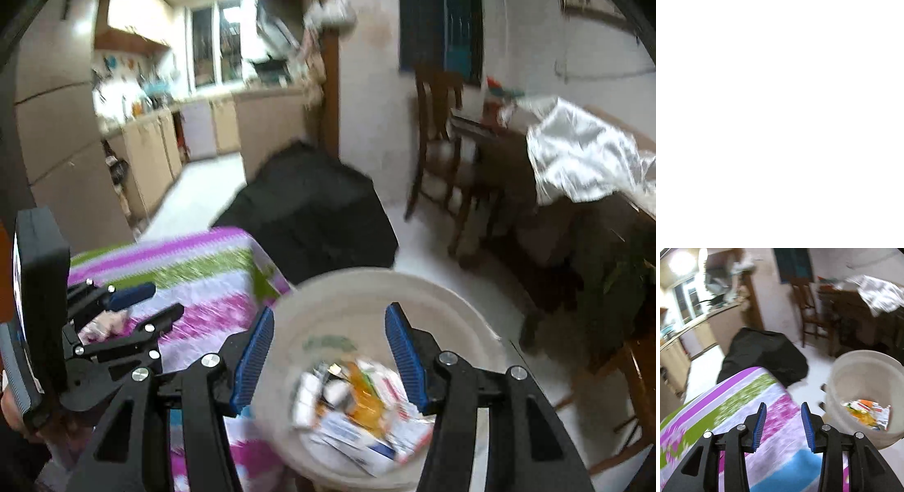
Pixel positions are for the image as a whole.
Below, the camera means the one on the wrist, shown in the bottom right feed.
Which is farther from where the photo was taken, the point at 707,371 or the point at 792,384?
the point at 707,371

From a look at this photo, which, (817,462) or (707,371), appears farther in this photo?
(707,371)

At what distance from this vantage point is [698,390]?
4.167ft

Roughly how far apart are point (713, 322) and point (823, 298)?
122.9 cm

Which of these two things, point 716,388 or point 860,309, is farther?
point 860,309

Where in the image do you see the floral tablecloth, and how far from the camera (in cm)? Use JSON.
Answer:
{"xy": [739, 396], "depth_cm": 30.0}

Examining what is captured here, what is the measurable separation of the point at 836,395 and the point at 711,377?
170.8 centimetres

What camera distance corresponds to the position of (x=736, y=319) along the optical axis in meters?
1.296

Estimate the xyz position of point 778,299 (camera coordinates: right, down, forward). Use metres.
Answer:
(-0.052, -0.862, 1.216)

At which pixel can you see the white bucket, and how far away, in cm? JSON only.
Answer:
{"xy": [855, 368], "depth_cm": 26.9}

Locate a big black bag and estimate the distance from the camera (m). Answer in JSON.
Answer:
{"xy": [765, 353], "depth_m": 0.964}

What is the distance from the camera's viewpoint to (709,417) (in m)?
0.255

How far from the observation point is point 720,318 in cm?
116.9

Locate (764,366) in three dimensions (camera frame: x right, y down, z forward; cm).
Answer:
(-14.2, -3.2, 93.8)

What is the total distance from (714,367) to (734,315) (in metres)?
0.910

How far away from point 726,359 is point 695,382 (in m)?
0.908

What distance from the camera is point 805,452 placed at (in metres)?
0.161

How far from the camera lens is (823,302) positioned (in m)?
1.474

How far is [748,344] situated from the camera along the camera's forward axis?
1.107m

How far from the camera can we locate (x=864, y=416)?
0.266 m
